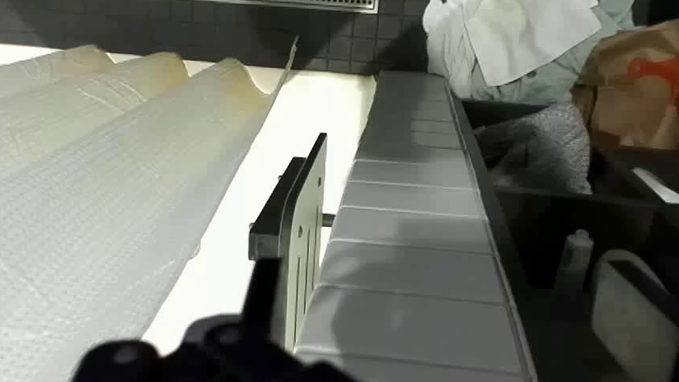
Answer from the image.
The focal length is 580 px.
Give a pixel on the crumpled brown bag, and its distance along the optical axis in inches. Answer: [641, 92], 38.7 inches
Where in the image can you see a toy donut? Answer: Not visible.
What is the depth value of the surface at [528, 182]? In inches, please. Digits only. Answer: 33.1
